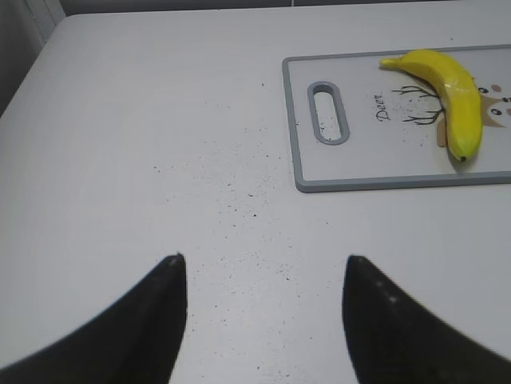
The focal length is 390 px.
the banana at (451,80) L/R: Right.
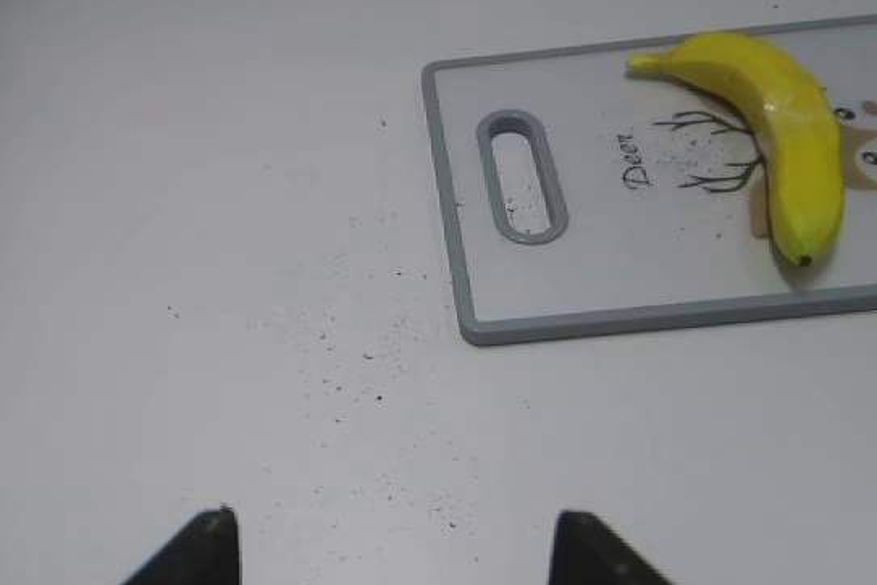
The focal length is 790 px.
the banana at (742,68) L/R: Right.
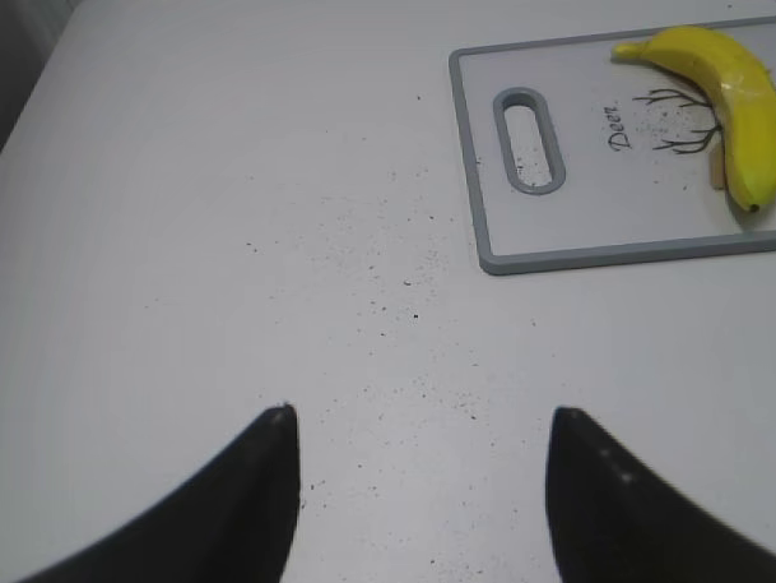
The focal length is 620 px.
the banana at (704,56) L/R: Right.
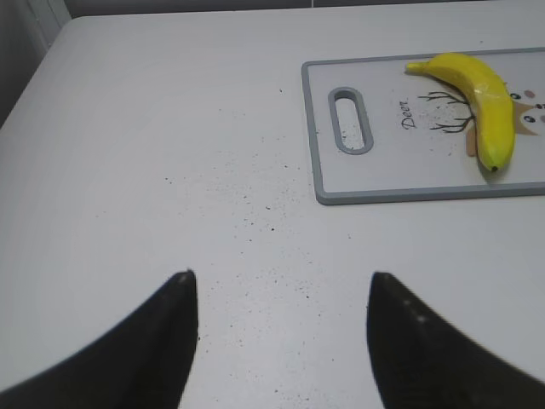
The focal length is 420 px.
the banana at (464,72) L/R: Right.
